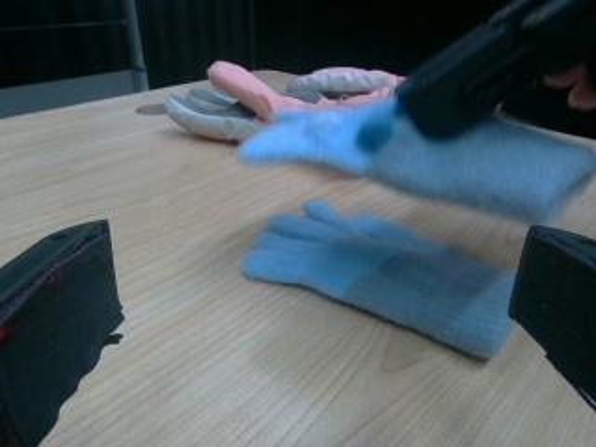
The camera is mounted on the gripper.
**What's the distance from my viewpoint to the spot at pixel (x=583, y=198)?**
296 mm

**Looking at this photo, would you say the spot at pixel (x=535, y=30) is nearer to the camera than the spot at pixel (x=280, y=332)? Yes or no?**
yes

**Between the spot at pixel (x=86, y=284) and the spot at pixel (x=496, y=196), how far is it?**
130 mm

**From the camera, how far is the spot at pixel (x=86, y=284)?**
75 mm

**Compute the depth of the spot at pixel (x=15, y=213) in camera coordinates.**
254 mm

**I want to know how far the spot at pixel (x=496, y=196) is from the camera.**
143 mm

